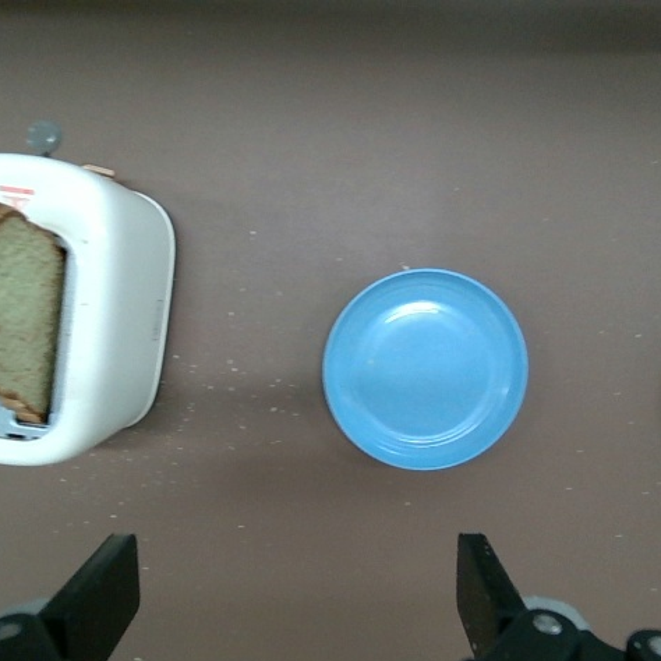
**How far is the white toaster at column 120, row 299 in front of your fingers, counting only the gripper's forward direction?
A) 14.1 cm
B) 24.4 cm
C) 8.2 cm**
B

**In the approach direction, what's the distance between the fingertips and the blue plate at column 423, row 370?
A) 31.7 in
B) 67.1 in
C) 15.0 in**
C

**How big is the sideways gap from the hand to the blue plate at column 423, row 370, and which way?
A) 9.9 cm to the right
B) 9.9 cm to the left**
A

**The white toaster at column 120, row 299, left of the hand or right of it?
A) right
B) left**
B

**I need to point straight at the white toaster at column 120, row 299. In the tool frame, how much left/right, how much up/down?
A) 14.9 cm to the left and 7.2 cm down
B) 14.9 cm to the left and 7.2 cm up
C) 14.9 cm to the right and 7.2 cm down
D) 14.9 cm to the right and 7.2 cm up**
B

